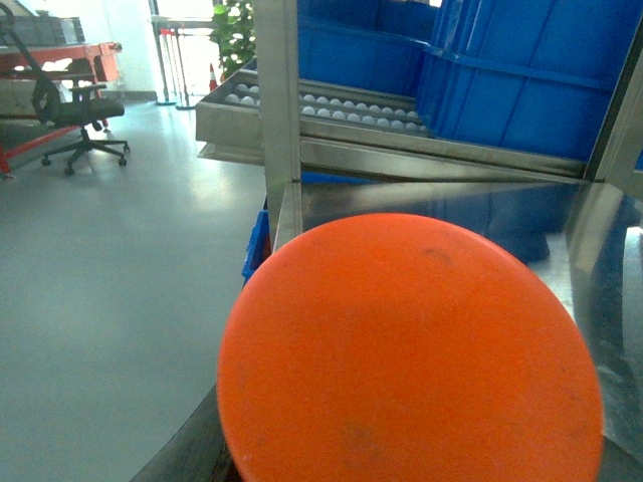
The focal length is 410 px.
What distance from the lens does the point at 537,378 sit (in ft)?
0.202

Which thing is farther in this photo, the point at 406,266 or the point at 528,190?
the point at 528,190

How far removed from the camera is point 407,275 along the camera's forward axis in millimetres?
72

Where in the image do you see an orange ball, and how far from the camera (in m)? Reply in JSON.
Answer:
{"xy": [412, 351], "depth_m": 0.063}

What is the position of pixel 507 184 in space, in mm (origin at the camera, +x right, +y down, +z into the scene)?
(333, -120, 752)

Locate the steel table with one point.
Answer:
[603,261]

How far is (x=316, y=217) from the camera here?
2.064ft

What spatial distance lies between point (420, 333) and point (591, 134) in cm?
93.3

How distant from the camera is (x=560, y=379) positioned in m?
0.062

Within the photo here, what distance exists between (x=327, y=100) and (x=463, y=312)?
1101mm

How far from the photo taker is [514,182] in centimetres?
77.7

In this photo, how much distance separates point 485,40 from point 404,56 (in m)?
0.482

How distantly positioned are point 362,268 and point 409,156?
0.715 meters

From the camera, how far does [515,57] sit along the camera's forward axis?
0.744 metres

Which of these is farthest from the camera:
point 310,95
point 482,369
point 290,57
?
point 310,95

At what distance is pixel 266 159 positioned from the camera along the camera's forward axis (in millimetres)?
723

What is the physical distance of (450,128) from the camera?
817mm

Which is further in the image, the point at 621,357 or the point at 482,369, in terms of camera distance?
the point at 621,357

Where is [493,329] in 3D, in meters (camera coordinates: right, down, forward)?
(0.027, 0.013, 0.066)
